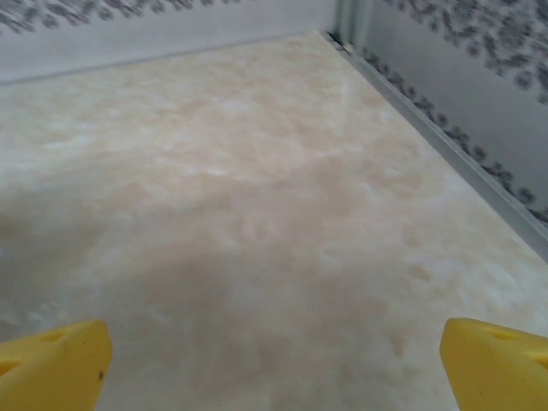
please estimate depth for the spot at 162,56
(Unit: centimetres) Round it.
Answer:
About 41 cm from the camera.
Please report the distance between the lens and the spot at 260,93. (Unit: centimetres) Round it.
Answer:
35 cm, roughly.
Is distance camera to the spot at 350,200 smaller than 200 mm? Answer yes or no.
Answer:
no
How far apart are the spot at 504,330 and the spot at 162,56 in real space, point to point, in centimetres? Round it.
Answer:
~44 cm
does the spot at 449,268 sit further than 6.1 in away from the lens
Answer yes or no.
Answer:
yes
